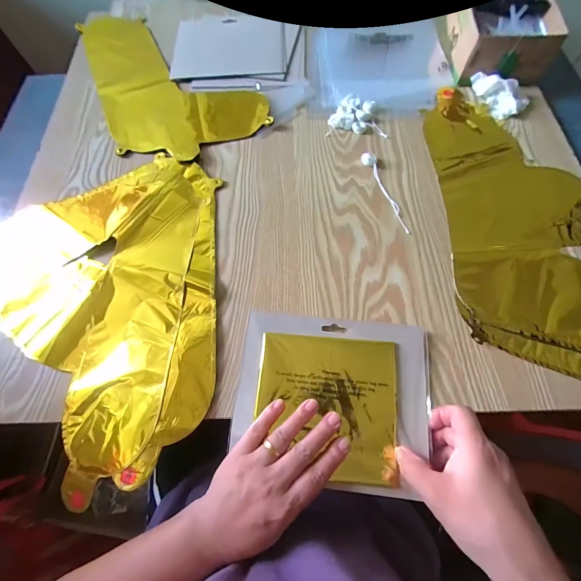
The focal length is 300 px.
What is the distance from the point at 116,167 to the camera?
0.47 metres

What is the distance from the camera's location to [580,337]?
12.86 inches

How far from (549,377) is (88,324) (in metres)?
0.51

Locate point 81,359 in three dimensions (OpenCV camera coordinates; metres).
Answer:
(-0.234, 0.077, 0.337)

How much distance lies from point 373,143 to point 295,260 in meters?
0.23

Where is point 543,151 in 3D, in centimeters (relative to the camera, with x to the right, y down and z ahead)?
(36.6, -20.1, 43.8)

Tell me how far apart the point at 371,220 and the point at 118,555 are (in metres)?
0.43

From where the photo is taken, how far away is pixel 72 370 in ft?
1.09

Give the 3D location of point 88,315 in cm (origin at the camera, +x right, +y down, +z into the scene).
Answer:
(-23.7, 2.9, 35.5)

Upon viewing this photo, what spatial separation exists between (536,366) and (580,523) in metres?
0.51

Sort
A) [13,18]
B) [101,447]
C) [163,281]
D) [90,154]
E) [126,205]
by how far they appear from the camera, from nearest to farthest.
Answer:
1. [101,447]
2. [163,281]
3. [126,205]
4. [90,154]
5. [13,18]

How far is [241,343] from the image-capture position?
34.1cm

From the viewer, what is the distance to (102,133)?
19.57 inches

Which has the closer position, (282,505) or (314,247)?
(282,505)

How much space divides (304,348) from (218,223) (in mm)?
208

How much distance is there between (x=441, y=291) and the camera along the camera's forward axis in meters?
0.36

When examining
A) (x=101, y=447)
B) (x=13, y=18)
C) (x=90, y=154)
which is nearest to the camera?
(x=101, y=447)

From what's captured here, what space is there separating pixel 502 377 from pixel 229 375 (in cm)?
28.7

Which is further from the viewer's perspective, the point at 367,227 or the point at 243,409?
the point at 367,227

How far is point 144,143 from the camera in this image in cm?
47.7

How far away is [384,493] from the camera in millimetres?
280

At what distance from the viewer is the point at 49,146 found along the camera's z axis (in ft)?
1.58
